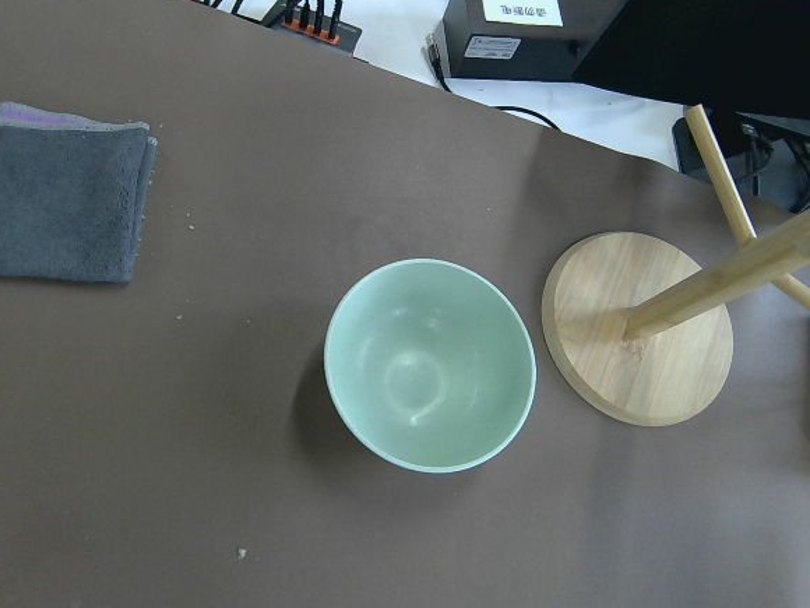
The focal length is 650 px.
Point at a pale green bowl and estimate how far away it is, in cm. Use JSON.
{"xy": [429, 352], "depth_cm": 44.7}
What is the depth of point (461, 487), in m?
0.431
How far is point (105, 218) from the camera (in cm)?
44.5
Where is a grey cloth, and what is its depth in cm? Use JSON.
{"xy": [50, 185], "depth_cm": 45.2}
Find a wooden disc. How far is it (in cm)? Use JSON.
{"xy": [657, 380], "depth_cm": 46.9}
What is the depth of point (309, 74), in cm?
52.9
